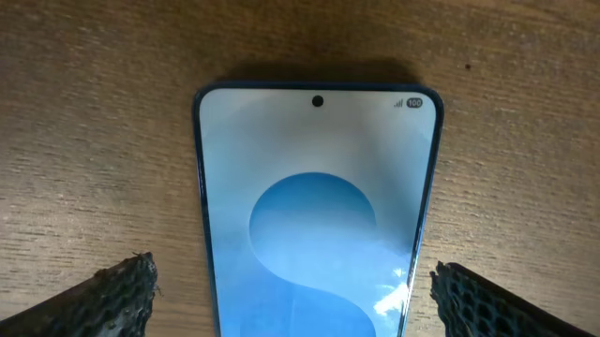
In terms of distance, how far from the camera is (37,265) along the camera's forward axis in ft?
0.39

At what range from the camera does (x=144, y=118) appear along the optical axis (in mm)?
101

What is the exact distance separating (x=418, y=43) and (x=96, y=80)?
0.337 ft

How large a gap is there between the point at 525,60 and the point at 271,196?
92 millimetres

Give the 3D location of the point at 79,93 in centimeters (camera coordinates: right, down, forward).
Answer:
(-7.2, -2.5, 9.8)

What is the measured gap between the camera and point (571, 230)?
4.59 inches

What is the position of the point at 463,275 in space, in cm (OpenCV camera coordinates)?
(4.6, 3.0, 8.5)

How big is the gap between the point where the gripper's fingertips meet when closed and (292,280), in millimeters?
20

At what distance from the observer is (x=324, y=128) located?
3.72 inches

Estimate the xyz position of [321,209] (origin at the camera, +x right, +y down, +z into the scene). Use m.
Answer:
(0.007, 0.014, 0.103)

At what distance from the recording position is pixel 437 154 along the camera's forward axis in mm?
106

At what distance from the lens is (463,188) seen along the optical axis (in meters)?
0.11

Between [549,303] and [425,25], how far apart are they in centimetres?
12.8

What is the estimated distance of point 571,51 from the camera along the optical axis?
0.10 m

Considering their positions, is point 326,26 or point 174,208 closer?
point 326,26

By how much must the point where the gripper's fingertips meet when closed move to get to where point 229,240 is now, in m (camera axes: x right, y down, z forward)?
(-0.024, -0.008, 0.013)

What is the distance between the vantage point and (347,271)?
112 millimetres

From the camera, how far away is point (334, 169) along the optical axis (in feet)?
0.32

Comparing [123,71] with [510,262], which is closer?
[123,71]

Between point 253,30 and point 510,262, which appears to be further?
point 510,262

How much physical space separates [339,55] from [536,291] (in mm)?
127

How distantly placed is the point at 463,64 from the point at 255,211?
0.272 ft

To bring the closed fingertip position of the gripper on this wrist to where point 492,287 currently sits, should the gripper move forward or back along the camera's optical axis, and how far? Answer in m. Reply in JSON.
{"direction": "back", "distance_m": 0.020}

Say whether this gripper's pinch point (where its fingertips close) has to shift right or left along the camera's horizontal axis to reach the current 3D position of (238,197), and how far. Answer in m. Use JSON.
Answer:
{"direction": "left", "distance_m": 0.020}

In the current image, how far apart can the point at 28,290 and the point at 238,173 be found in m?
0.11
